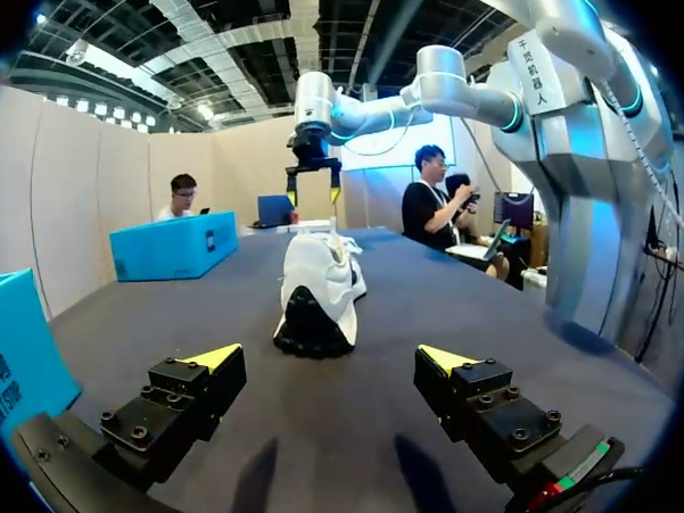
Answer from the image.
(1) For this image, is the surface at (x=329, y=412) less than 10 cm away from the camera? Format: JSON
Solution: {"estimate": false}
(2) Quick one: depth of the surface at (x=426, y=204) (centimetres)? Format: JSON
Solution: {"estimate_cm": 138.5}
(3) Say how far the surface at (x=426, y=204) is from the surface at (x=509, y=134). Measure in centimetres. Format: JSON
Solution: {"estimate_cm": 87.9}
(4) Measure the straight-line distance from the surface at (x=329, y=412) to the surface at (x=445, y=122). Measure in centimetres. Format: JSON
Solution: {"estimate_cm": 203.2}
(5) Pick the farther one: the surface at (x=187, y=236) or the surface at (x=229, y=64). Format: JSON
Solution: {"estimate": "surface at (x=229, y=64)"}
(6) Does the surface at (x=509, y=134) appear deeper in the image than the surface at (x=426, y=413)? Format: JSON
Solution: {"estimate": true}
